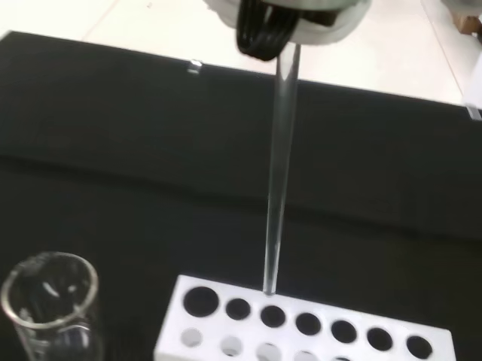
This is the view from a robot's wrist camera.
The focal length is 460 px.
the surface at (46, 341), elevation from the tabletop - 71 millimeters
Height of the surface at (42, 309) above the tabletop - 49 millimeters
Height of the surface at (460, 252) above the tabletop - 0 millimeters
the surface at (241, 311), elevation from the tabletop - 86 millimeters
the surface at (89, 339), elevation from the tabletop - 42 millimeters
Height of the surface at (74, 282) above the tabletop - 70 millimeters
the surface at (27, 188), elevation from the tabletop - 0 millimeters
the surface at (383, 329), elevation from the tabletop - 87 millimeters
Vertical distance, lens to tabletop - 410 millimeters
